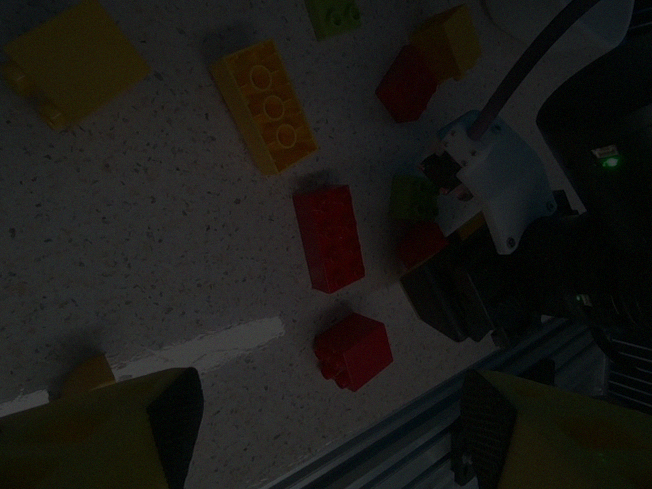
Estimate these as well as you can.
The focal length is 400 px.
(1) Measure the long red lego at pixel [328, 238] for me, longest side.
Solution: Approx. 6.4 centimeters.
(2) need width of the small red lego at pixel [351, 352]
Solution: Approx. 5.3 centimeters.
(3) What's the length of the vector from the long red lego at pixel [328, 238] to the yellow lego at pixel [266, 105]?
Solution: Approx. 8.3 centimeters.
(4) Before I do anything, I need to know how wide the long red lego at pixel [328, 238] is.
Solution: Approx. 3.6 centimeters.
